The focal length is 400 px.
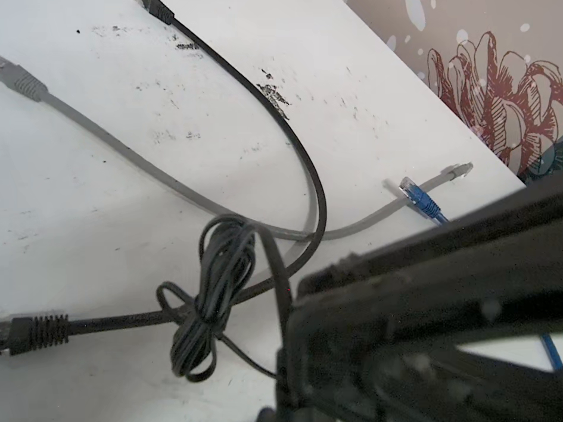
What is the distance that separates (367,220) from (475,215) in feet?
0.86

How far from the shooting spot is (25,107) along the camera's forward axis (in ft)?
0.85

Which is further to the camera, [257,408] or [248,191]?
[248,191]

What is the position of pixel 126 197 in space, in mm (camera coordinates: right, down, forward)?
(-95, -8, 252)

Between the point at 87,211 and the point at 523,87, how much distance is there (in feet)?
1.83

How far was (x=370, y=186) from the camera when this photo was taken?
36.4 cm

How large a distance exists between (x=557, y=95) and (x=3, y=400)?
2.032 ft

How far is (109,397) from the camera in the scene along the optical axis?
187 mm

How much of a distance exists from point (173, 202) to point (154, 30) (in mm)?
188

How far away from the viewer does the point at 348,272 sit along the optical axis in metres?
0.07

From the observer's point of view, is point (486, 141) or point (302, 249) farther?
point (486, 141)

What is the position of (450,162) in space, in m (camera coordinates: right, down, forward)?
(0.195, -0.053, 0.454)

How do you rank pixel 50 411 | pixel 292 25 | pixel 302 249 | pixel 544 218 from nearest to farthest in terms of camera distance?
pixel 544 218, pixel 50 411, pixel 302 249, pixel 292 25

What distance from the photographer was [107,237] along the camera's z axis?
232mm

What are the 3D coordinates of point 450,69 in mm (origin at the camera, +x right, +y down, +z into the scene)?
(259, -202, 599)

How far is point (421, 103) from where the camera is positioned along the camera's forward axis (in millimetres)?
513

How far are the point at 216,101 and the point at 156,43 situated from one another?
0.255 feet

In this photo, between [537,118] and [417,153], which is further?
[537,118]

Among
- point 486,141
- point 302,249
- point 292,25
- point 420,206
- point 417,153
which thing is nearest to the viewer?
point 302,249

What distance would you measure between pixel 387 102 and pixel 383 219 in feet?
0.62

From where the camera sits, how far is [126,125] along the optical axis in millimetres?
286

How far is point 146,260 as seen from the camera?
9.18 inches

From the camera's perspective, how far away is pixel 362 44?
54.8 centimetres
